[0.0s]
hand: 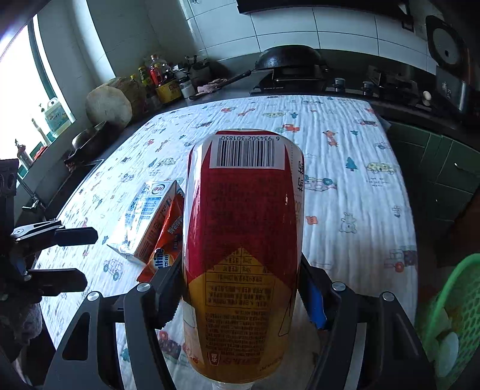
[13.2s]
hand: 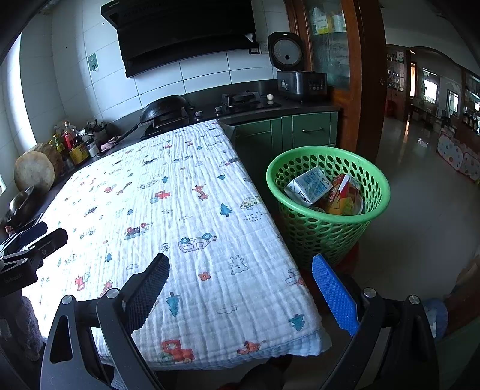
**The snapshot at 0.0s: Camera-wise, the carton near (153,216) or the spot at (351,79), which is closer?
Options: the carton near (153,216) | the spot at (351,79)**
the carton near (153,216)

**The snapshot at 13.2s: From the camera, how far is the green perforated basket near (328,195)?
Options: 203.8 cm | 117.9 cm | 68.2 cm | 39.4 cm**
39.4 cm

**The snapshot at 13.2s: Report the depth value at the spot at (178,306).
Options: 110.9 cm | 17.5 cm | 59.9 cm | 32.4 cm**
17.5 cm

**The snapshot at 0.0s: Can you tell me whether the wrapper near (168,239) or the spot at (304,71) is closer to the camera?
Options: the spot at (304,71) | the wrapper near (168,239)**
the wrapper near (168,239)

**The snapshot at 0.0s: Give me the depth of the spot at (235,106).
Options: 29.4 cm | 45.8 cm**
45.8 cm

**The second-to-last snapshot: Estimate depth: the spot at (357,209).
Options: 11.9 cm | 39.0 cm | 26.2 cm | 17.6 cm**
17.6 cm

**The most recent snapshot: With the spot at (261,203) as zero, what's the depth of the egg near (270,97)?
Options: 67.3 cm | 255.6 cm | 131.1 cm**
67.3 cm

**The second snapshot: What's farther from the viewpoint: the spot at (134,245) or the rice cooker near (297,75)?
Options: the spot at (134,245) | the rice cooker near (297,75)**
the rice cooker near (297,75)

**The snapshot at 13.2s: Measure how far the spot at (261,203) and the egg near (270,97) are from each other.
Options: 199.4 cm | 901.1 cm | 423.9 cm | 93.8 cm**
93.8 cm

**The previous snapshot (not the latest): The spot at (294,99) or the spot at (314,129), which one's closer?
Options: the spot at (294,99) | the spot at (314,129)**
the spot at (314,129)

